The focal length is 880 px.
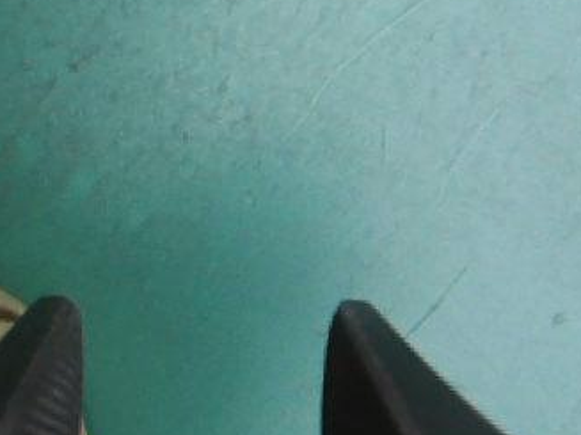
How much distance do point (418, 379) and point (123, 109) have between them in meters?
0.198

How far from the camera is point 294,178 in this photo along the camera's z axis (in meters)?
0.283

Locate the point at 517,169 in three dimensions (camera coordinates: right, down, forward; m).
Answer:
(0.071, -0.016, 0.287)

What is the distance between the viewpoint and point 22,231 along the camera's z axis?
0.915 ft

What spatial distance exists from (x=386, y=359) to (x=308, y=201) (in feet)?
0.592

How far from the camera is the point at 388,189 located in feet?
0.935

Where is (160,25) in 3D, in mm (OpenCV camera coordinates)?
(-42, -62, 279)

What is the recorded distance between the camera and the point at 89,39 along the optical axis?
27.8 centimetres

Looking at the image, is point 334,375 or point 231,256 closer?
point 334,375

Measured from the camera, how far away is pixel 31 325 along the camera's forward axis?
4.21 inches

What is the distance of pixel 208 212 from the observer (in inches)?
11.10

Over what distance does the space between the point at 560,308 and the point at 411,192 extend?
5.7cm

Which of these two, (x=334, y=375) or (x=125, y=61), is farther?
(x=125, y=61)

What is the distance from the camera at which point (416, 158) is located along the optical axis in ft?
0.936

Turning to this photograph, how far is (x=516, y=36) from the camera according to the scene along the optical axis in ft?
0.937

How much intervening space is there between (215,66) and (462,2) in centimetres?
8.1

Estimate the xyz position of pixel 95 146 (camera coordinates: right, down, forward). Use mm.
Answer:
(-63, -23, 279)

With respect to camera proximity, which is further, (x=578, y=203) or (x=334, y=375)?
(x=578, y=203)

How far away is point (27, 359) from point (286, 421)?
0.196 m

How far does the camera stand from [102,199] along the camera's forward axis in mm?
280
